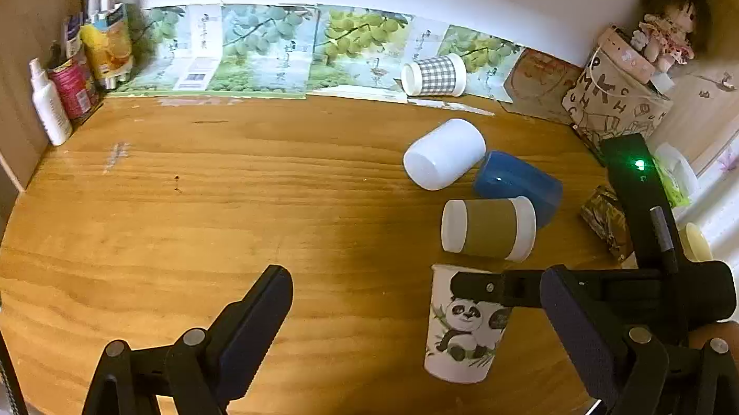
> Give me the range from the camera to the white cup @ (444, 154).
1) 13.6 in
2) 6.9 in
1)
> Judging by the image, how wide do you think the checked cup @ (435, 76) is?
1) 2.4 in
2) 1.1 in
1)
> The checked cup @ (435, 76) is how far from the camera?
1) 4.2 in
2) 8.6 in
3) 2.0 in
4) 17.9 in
4)
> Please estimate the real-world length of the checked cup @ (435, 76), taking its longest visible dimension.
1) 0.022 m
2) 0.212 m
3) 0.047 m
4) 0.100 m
4)
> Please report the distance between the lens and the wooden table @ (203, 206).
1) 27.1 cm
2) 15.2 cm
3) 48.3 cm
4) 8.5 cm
1)
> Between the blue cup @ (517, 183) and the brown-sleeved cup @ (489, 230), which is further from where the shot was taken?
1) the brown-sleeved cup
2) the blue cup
2)
